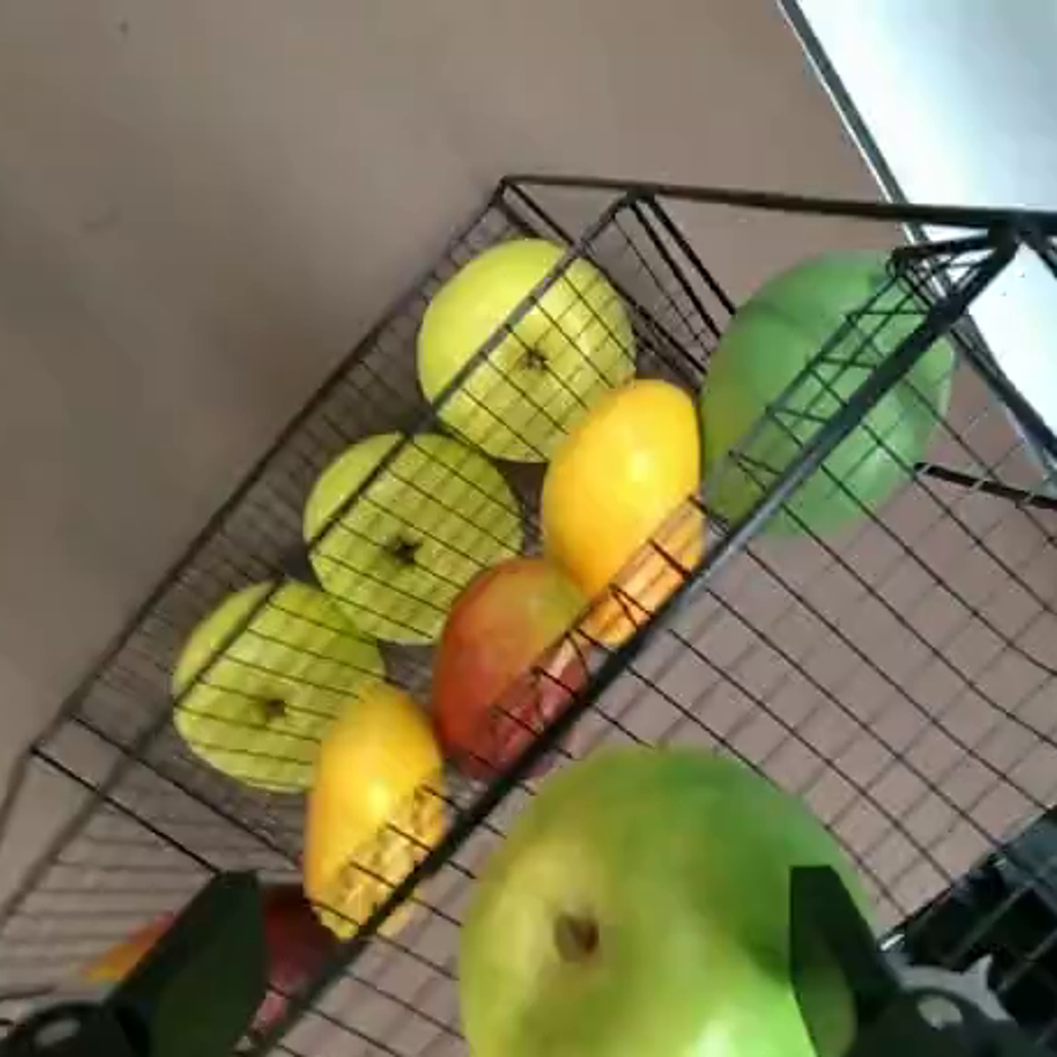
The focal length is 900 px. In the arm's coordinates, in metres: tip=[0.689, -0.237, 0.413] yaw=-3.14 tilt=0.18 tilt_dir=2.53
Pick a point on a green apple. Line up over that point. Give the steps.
Green apple: pixel (637, 947)
Going straight down, the gripper lands at: (505, 706)
Offset right in the picture ~ 0.016 m
Offset up in the picture ~ -0.010 m
Picture right, in the arm's axes = (cos(yaw), sin(yaw)) = (cos(-3.14), sin(-3.14)) = (-1.000, -0.002)
Picture up, in the arm's axes = (-sin(yaw), cos(yaw)) = (0.002, -1.000)
Move = offset right * picture right + offset up * picture up = 0.016 * (-1.000, -0.002) + (-0.010) * (0.002, -1.000) = (-0.016, 0.010) m
Goal = tip + move = (0.689, -0.237) + (-0.016, 0.010) = (0.673, -0.227) m
Distance to move = sqrt((-0.016)**2 + 0.010**2) = 0.019 m
Lined up to begin with (within 0.02 m)? 0.019 < 0.02, so yes
